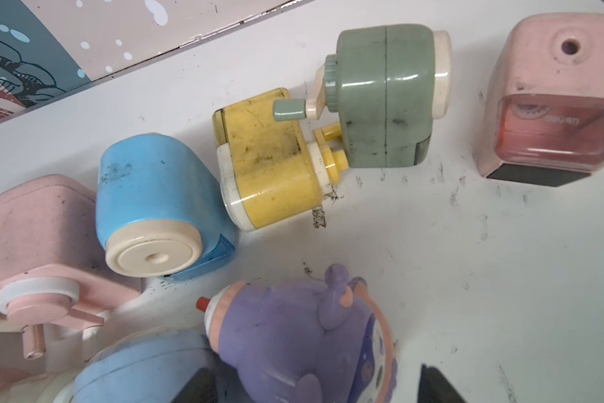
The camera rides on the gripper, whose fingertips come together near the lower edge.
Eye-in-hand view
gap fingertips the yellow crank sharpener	5 inches.
